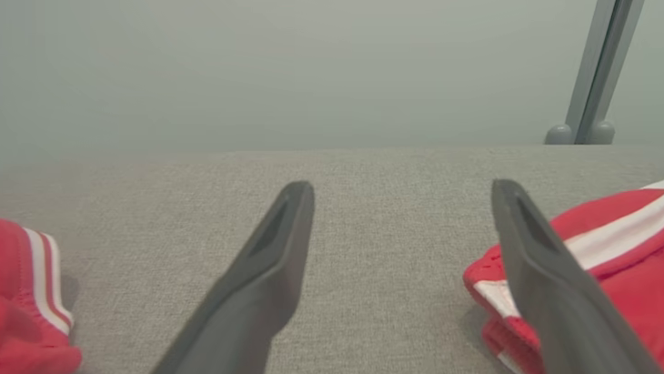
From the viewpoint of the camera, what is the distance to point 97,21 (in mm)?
597

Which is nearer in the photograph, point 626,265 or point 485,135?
point 626,265

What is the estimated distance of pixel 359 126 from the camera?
67.3 cm

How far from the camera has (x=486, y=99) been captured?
643 mm

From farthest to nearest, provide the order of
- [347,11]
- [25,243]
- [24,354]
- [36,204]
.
1. [347,11]
2. [36,204]
3. [25,243]
4. [24,354]

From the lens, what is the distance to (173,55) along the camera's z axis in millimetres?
620

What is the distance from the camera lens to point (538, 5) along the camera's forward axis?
55.8cm

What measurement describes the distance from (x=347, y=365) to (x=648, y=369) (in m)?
0.167

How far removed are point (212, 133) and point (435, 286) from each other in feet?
1.696

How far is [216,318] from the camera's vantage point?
7.2 centimetres

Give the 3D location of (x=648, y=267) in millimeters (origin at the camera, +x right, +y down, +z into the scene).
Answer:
(164, 43, 209)

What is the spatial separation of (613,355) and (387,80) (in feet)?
1.966

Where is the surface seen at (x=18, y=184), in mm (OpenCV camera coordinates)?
(-243, -3, 390)

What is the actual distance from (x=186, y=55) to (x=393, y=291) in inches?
19.51

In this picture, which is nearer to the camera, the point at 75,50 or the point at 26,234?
the point at 26,234

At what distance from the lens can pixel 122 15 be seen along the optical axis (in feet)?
1.941

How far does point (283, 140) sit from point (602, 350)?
647 mm

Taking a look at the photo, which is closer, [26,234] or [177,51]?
[26,234]

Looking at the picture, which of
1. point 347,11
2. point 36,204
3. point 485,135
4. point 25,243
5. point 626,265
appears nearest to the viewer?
point 626,265

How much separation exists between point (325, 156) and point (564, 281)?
324 millimetres

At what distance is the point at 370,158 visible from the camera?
1.250 feet

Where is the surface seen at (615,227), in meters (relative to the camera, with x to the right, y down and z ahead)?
(0.151, 0.022, 0.218)

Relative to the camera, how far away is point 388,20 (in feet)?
1.910
